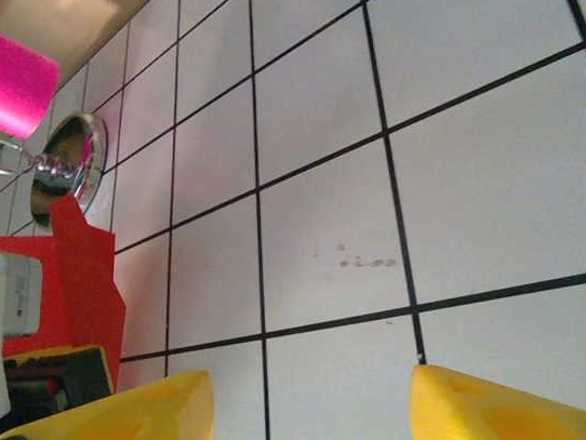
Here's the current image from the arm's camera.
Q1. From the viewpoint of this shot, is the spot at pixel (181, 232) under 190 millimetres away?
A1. nope

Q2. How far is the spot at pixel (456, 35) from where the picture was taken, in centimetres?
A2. around 22.9 centimetres

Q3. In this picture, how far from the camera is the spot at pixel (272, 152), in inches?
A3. around 11.8 inches

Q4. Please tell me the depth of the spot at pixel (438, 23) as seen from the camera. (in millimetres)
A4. around 239 millimetres

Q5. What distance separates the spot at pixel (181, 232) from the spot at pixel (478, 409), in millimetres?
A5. around 303 millimetres

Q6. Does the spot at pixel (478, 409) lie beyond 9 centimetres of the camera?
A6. nope

